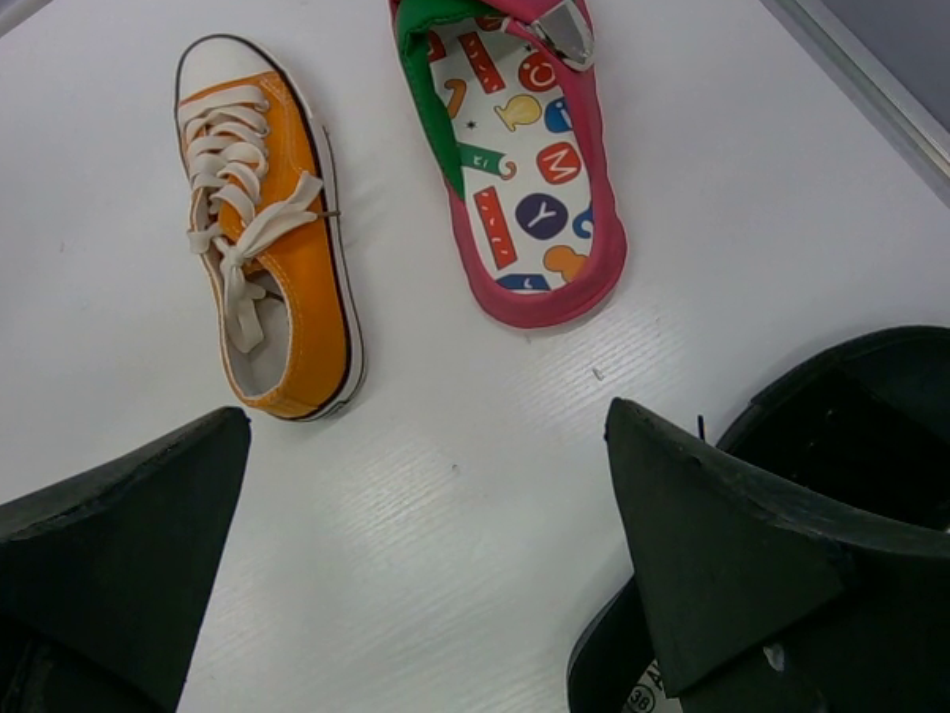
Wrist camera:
Which way along the image's horizontal axis does the flip-flop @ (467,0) need to go to meet the orange sneaker? Pick left or right.
[A] right [B] left
B
If the gripper travels 30cm the way it's pointing, do its fingertips pass the point level with the orange sneaker?
[A] Yes [B] No
A
Looking at this image, if the gripper moves 11cm forward, will the fingertips stop short of the flip-flop?
[A] Yes [B] No
A
Looking from the orange sneaker in the image, is the flip-flop up or down?
[A] down [B] up
B
